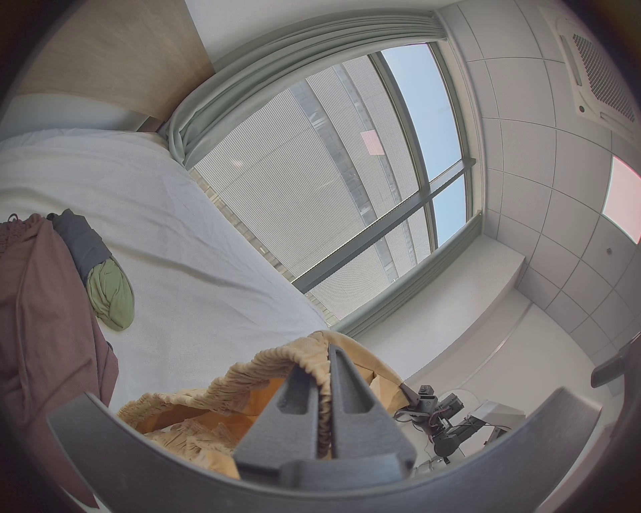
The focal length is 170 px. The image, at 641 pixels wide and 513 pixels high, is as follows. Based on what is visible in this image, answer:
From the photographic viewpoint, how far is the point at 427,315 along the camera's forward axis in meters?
1.848

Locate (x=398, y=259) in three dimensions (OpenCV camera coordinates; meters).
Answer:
(0.878, 0.033, 1.858)

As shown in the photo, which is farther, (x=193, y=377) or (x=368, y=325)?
(x=368, y=325)

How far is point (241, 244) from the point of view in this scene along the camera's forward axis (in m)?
1.004

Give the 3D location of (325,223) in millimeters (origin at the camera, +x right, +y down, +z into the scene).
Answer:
(41, -281, 1463)

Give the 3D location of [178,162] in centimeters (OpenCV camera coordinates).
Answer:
(-82.0, -54.1, 74.5)

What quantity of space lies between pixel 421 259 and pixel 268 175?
1.993m

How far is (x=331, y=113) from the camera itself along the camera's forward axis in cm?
102.7

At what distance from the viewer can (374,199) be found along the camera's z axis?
151.9 centimetres

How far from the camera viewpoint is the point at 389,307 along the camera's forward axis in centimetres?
198.5

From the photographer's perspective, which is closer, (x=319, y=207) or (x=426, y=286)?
(x=319, y=207)

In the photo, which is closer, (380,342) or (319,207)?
(319,207)

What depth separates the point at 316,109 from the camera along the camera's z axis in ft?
3.210

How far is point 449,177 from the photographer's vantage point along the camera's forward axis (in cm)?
155.1

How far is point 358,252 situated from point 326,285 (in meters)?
0.438

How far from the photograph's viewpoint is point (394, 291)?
6.203 feet

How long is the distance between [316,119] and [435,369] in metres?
2.873

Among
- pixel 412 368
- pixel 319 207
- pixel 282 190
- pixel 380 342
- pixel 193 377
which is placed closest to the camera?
pixel 193 377

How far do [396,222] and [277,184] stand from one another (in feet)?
3.637

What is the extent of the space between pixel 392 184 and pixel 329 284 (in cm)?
113.4

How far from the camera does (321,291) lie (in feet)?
5.497

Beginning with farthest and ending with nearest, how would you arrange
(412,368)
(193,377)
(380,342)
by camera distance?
(380,342) > (412,368) > (193,377)

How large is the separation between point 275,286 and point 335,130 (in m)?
1.192
